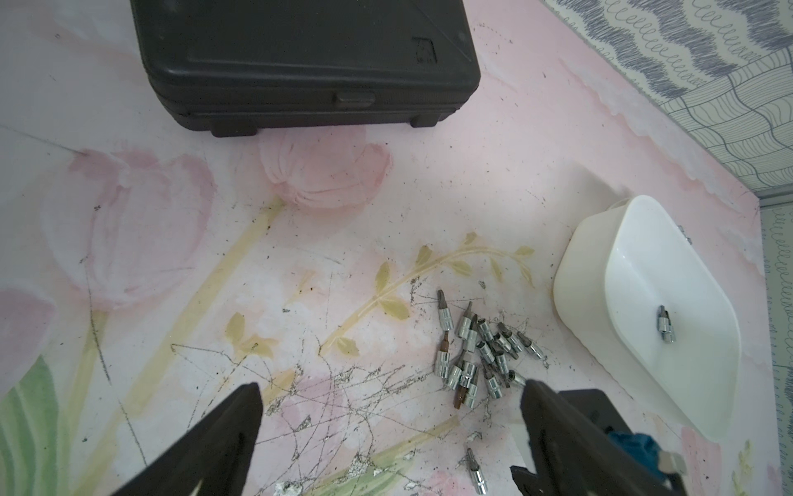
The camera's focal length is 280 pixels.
Relative to the gripper, the black tool case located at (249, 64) is on the left.
The forward distance from the fingertips along the approach axis to the black tool case is 0.121 m.
In my own camera frame, to point at the black tool case I have to go up.
